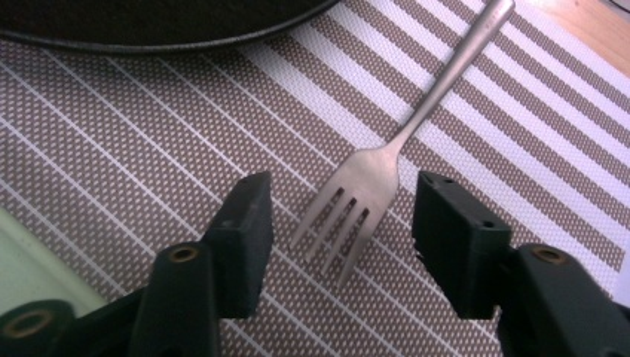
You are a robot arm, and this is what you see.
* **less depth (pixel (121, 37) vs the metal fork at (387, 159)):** Pixel (121, 37).
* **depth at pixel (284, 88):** 5 in.
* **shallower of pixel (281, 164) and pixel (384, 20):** Pixel (281, 164).
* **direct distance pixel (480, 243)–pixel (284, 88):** 4 in.
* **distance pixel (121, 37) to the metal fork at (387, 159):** 4 in.
